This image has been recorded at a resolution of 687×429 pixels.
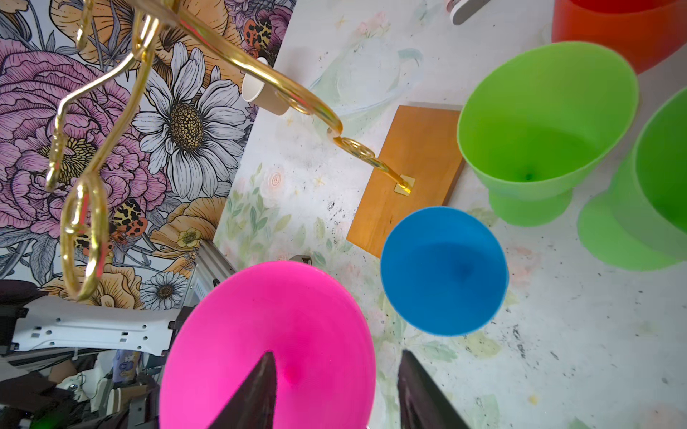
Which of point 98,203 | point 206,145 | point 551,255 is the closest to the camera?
point 98,203

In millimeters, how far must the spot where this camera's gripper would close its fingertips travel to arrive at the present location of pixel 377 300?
286

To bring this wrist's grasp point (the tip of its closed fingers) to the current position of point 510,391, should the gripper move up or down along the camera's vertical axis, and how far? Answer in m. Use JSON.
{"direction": "down", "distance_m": 0.116}

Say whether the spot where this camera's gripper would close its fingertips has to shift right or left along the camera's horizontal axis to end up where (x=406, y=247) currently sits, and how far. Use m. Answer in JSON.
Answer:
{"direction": "right", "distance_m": 0.062}

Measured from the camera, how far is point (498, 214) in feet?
0.94

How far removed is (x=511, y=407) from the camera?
0.843 feet

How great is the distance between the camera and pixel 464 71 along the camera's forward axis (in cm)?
33.8

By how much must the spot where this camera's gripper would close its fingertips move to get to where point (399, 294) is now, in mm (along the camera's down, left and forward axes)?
(0, -51, 99)

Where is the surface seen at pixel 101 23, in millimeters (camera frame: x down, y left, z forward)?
(-359, 440, 453)

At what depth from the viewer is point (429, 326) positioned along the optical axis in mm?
170

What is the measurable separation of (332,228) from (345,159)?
12.3cm

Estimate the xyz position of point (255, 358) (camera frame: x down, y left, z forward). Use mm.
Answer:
(64, 43, 126)

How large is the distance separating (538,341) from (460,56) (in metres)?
0.35

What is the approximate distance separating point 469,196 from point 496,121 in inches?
5.26

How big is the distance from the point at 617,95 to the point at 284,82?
7.49 inches

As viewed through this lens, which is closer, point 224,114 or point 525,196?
point 525,196

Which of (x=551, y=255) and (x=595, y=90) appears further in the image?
(x=551, y=255)

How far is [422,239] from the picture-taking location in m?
0.22

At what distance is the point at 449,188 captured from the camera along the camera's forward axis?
0.31 m

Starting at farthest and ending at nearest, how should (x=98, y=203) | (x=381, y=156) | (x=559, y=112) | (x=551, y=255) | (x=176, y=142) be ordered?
(x=176, y=142) → (x=381, y=156) → (x=551, y=255) → (x=559, y=112) → (x=98, y=203)

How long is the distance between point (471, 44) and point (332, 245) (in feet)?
1.14

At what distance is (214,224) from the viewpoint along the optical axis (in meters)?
0.75

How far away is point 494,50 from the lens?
0.32m

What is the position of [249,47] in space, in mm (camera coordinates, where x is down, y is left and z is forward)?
(-448, 232, 639)

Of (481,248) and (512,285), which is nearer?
(481,248)

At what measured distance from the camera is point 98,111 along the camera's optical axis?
0.49 meters

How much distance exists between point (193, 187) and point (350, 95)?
19.24 inches
